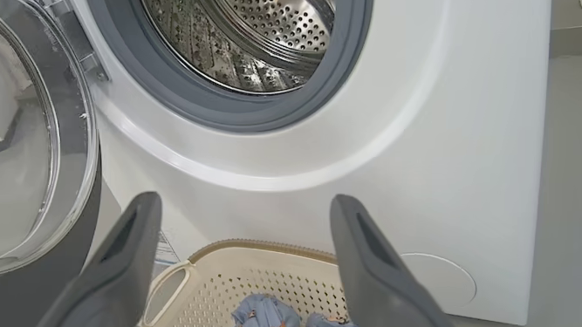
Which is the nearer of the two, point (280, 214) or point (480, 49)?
point (480, 49)

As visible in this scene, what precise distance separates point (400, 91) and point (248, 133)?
0.621 ft

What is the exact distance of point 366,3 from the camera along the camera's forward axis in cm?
37.0

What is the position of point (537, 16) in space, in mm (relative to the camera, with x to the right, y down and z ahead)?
(174, -105, 319)

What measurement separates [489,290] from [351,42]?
0.320m

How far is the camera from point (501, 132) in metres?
0.385

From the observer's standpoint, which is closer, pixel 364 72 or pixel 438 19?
pixel 438 19

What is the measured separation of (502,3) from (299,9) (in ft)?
1.465

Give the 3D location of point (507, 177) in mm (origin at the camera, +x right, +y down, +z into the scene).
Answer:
(192, 12, 411)

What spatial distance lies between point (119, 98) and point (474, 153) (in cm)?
42.2

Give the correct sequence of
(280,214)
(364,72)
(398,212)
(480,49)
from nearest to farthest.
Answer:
(480,49), (364,72), (398,212), (280,214)

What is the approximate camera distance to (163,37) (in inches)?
21.81

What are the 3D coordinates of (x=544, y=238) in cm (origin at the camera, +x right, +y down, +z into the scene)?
(35.2, 10.4, 65.0)

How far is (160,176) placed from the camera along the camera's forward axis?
596mm

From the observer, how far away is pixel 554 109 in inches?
34.67

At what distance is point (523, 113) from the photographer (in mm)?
368

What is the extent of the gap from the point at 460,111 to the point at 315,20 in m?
0.404

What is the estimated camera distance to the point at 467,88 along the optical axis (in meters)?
0.370

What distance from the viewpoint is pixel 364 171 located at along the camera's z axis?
1.515 feet

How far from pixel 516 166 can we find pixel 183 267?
400 mm

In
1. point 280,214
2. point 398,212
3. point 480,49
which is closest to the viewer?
point 480,49

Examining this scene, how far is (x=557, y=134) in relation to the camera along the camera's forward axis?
2.674ft

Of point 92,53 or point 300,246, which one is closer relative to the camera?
point 92,53
